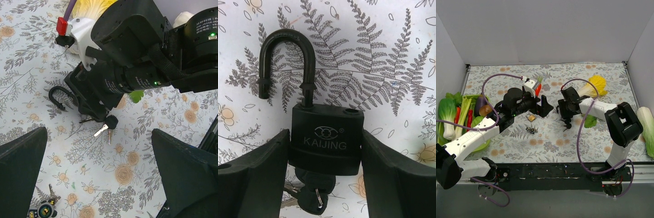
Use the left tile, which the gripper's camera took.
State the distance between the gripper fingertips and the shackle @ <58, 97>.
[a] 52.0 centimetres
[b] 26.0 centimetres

[b]

